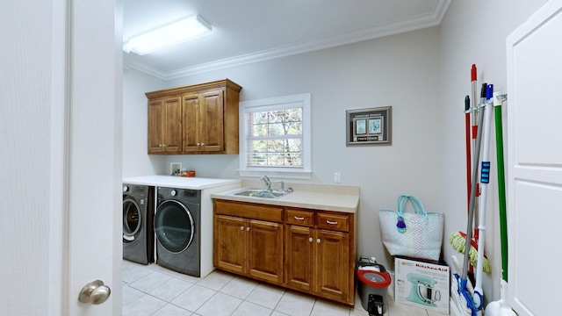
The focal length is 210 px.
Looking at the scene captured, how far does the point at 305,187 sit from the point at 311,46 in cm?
174

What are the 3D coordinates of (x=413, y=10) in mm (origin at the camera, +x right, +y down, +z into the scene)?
(1281, -1425, 2051)

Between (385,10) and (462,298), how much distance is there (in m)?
2.43

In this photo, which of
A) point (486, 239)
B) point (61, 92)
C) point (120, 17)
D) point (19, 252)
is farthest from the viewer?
point (486, 239)

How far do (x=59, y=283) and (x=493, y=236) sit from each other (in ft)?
6.21

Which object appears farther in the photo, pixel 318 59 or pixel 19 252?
pixel 318 59

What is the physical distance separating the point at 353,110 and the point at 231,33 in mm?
1669

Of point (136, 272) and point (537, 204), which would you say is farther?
point (136, 272)

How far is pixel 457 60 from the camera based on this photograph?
1738 millimetres

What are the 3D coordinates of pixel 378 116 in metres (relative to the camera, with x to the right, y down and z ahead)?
(1.08, -0.46, 2.33)

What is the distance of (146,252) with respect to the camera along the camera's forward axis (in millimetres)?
2631

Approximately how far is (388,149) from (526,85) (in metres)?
1.51

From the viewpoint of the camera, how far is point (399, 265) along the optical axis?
6.51ft

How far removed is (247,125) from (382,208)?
6.64 ft

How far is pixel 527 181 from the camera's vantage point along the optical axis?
2.69ft

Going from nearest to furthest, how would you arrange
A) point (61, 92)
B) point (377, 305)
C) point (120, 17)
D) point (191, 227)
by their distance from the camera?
point (61, 92)
point (120, 17)
point (377, 305)
point (191, 227)

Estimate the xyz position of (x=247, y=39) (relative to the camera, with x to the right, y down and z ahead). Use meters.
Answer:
(-0.41, -1.44, 2.58)

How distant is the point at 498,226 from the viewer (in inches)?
46.9

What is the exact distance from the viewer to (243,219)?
2.25 m

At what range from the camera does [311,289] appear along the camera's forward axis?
196 cm

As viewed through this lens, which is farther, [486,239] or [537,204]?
[486,239]

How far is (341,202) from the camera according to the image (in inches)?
81.2

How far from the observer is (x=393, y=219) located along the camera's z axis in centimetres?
214
